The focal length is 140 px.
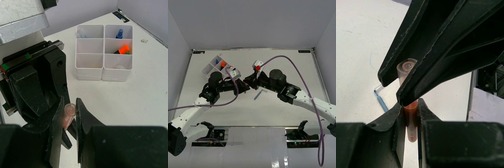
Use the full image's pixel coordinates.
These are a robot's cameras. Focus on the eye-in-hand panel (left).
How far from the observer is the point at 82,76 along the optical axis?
19.56 inches

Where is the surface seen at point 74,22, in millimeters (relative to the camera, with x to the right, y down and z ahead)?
(-50, -329, 736)

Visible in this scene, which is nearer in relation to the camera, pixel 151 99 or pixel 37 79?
pixel 37 79

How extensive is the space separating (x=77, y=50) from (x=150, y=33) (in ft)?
1.31

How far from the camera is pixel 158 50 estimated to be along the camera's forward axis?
0.60 m

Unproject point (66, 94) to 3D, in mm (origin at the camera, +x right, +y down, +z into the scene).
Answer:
(-22, 13, 167)

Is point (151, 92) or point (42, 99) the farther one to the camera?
point (151, 92)

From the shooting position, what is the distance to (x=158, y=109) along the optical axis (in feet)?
1.49

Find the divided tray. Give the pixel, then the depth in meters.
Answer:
(102, 71), 0.472 meters

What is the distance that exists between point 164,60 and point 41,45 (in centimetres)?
56.4

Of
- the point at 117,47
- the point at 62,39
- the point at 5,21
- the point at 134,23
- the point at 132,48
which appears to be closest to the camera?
the point at 5,21

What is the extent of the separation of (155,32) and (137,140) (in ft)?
2.48

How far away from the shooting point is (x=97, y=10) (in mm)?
754

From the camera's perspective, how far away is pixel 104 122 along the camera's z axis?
1.415ft

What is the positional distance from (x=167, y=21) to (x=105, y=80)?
0.38m

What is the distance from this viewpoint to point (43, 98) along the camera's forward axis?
0.14 m

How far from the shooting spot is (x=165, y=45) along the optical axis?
63.5 centimetres

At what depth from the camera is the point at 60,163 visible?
367 millimetres
